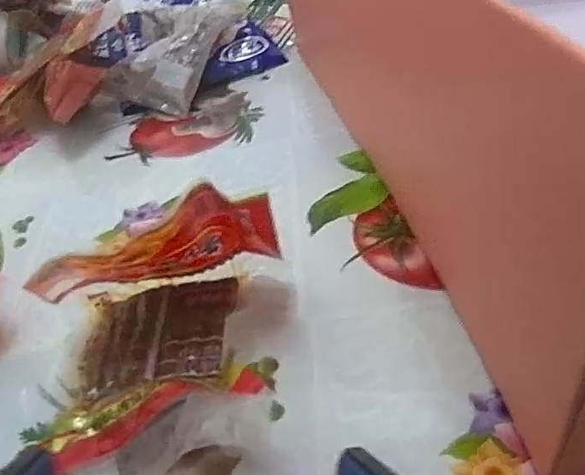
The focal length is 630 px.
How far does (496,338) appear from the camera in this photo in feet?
0.594

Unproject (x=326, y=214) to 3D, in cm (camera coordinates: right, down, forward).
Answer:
(1.5, -1.0, 27.3)

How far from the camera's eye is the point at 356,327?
221mm

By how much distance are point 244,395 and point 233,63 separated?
0.255 metres

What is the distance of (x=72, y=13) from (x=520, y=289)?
1.366 ft

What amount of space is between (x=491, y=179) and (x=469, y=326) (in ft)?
0.221

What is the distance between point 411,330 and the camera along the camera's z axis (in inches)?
8.52

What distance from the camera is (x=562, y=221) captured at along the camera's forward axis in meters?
0.121

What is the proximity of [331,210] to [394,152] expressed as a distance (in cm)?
4.3

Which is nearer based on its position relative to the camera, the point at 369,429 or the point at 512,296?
the point at 512,296

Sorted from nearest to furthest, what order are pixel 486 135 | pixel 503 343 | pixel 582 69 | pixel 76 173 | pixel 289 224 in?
pixel 582 69 → pixel 486 135 → pixel 503 343 → pixel 289 224 → pixel 76 173

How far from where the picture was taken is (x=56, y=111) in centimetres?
34.2

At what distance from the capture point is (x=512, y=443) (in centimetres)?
17.6

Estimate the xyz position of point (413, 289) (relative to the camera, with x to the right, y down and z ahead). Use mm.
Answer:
(45, 19, 231)

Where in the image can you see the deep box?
(441, 107)

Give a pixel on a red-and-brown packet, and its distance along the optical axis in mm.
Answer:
[161, 336], 230 mm

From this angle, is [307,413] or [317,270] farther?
[317,270]

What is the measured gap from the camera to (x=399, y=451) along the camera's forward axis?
181 mm

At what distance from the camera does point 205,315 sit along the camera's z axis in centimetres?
23.6
